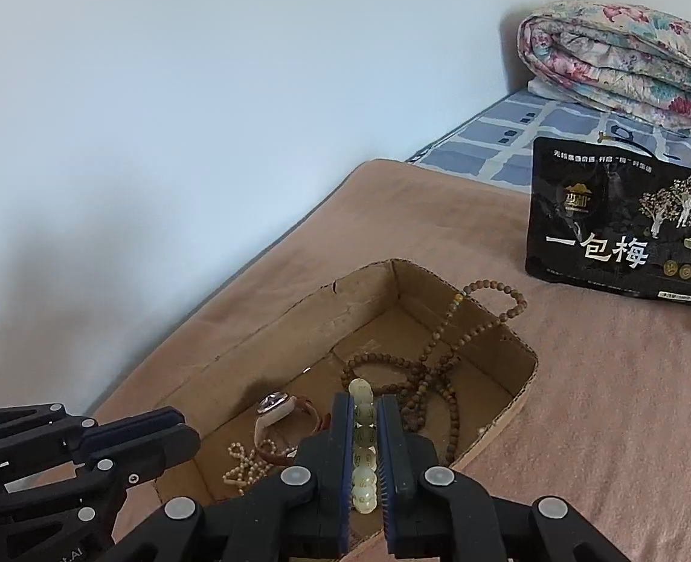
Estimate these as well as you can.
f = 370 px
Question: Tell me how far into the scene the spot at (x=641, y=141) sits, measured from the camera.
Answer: Approximately 23.0 in.

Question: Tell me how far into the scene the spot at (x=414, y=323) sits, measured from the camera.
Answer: Approximately 13.2 in.

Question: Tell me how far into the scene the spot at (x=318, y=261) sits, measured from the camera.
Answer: Approximately 17.4 in.

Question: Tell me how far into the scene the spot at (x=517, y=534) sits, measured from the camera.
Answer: Approximately 2.3 in.

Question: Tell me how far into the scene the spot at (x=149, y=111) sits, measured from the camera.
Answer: Approximately 12.7 in.

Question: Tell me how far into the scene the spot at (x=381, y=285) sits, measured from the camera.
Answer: Approximately 13.2 in.

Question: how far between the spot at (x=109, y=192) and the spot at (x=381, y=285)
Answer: Approximately 11.5 in.

